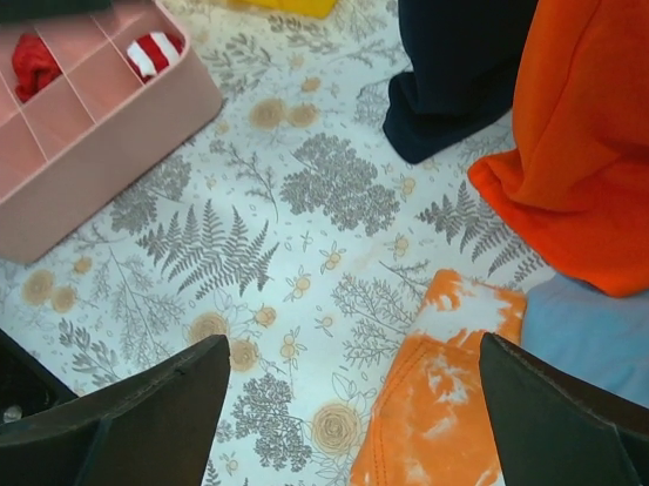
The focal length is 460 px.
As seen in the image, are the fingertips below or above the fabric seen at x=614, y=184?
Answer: Below.
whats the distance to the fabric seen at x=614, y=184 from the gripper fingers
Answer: About 27.4 centimetres.
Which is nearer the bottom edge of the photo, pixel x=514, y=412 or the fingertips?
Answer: Pixel x=514, y=412.
